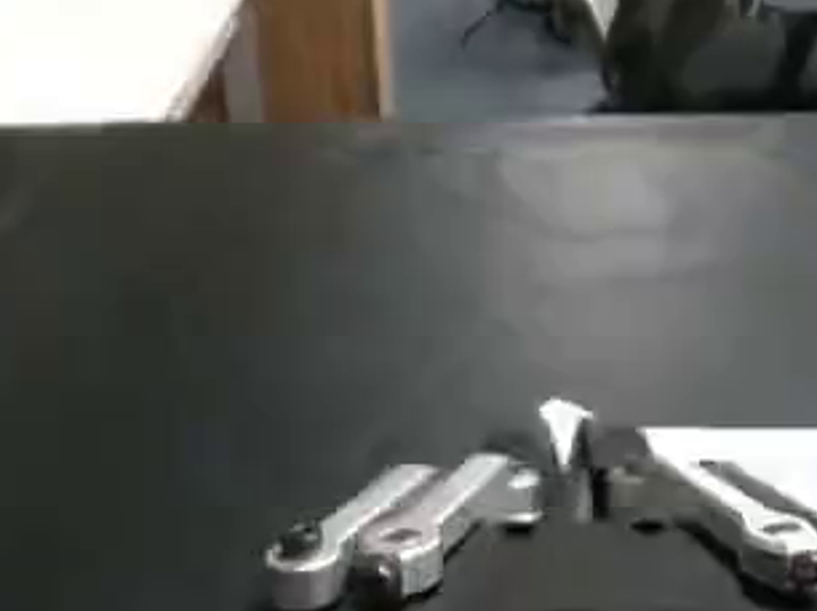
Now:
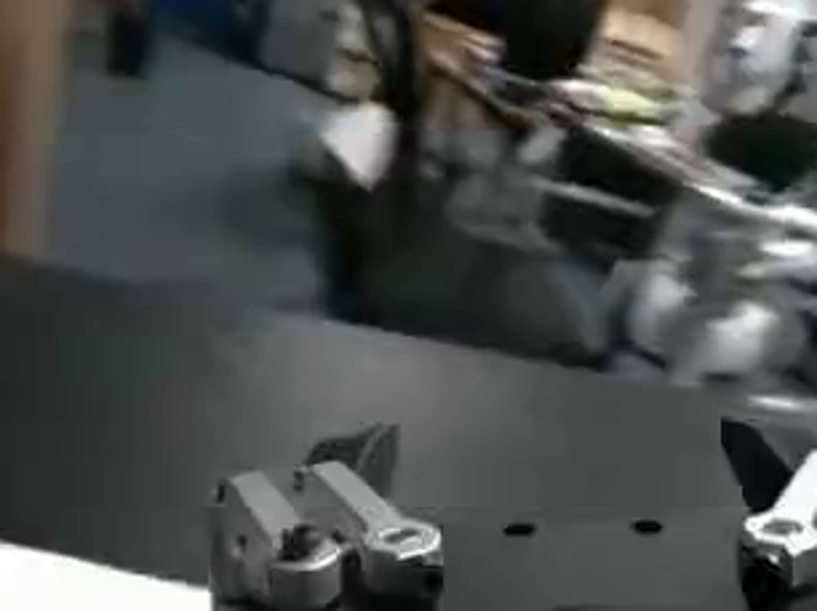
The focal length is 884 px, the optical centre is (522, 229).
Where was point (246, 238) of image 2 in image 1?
[487, 75]
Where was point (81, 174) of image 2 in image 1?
hidden
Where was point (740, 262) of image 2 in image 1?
out of view
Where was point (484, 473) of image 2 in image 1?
out of view
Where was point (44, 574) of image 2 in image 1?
out of view
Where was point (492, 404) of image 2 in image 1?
out of view
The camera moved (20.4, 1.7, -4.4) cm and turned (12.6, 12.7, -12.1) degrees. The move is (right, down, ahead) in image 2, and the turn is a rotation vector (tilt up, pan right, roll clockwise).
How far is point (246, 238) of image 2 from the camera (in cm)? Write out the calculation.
Match in image 1: (487, 75)
Lens distortion: small
Without the rotation = (487, 75) rotated by (-12.6, -12.7, 12.1) degrees = (302, 244)
Parallax in x = 302 - 246 = 56 px
Pixels from centre = 302 - 522 = -220 px
Depth = (focal length × move right - pixels from centre × move ahead) / parallax = (884 × 20.4 - (-220) × (-4.4)) / 56 = (18033.6 - 968) / 56 = 17065.6 / 56 = 304.7 cm
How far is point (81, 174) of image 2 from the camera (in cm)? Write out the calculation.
Match in image 1: hidden, so can't triangulate
Depth ≈ 315.0 cm
